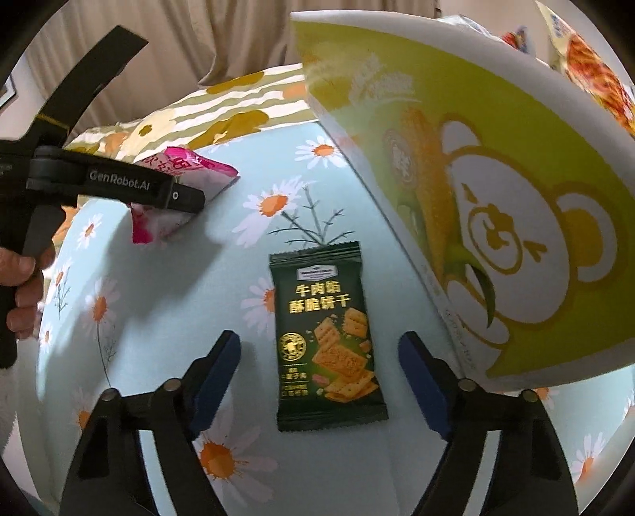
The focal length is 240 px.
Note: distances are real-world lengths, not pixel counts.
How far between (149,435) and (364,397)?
0.433ft

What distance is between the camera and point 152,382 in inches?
4.59

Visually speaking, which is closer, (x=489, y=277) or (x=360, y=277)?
(x=489, y=277)

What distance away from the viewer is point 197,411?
0.064 metres

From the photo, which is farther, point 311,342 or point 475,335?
point 311,342

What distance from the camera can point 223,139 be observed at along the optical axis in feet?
1.805

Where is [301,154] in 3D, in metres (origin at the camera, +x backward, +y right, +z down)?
(-0.200, -0.016, -0.105)

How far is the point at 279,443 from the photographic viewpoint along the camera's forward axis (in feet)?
0.330

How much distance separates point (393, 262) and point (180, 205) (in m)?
0.146

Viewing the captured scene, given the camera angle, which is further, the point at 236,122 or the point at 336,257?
the point at 236,122

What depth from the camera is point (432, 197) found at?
89 millimetres

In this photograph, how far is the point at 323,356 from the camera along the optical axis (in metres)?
0.116

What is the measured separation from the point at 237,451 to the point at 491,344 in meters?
0.134

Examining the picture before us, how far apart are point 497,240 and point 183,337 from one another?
165 mm

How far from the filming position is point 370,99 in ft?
0.319

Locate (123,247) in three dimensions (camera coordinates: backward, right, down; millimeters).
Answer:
(-171, -181, -22)

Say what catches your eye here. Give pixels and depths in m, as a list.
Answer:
- dark green cracker packet (328, 341): 0.119 m
- cloth (159, 298): 0.144 m

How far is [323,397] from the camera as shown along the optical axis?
4.22 inches
